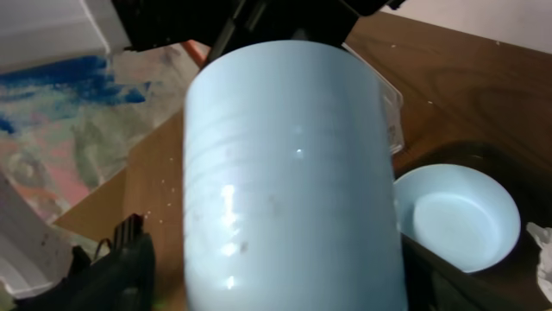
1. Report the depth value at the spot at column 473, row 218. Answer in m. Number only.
0.305
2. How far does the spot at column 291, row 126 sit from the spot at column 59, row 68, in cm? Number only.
94.9
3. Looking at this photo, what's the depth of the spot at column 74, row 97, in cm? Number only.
82.2
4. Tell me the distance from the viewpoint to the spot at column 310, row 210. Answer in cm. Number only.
6.6
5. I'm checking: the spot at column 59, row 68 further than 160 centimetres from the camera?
nope
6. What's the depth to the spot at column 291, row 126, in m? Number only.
0.070
